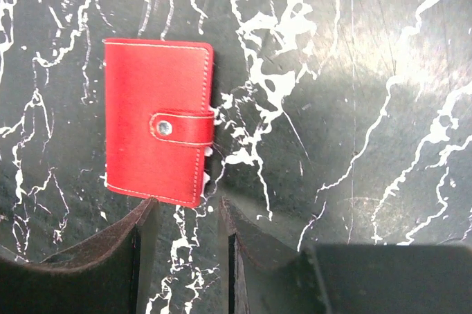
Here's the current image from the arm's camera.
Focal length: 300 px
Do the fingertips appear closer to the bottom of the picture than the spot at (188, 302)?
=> no
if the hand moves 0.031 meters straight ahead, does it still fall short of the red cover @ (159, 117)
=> yes
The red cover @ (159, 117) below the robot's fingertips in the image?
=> no
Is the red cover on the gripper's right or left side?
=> left
